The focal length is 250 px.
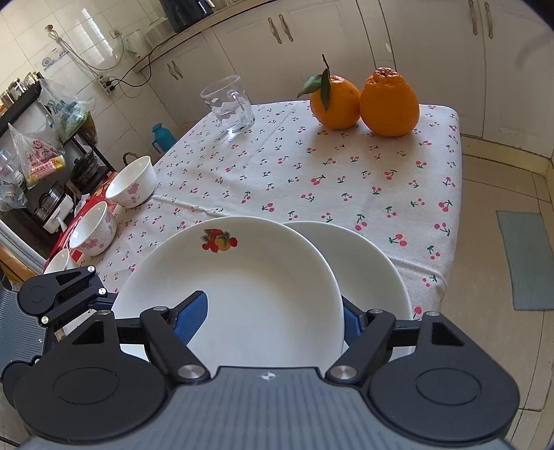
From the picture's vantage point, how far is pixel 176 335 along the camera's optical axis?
0.236 ft

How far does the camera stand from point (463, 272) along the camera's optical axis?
2.052 feet

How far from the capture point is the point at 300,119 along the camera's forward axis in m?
0.401

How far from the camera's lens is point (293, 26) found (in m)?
0.809

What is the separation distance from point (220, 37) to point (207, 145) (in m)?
1.000

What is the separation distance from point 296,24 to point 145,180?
94.2cm

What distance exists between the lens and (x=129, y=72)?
1368 millimetres

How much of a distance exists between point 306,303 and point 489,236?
885 millimetres

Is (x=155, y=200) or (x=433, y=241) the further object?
(x=155, y=200)

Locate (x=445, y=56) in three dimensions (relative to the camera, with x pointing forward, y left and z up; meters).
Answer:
(0.583, -0.637, 0.654)

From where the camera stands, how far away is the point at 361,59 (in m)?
0.803

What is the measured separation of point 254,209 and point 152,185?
0.236m

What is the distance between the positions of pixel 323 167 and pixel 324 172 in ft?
0.034

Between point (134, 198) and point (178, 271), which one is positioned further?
point (134, 198)

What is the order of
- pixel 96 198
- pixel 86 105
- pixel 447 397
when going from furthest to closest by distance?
pixel 86 105 → pixel 96 198 → pixel 447 397

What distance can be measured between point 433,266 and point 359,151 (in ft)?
0.591

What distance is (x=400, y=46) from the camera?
2.181 feet

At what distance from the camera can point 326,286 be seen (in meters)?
0.128

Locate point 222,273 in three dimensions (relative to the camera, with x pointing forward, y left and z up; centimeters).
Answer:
(17.1, 3.0, -2.4)

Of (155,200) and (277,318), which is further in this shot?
(155,200)

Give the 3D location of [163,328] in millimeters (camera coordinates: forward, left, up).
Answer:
(76, 34, -30)

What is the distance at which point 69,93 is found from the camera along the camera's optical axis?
86.1 cm

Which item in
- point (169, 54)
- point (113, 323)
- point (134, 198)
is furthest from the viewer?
point (169, 54)
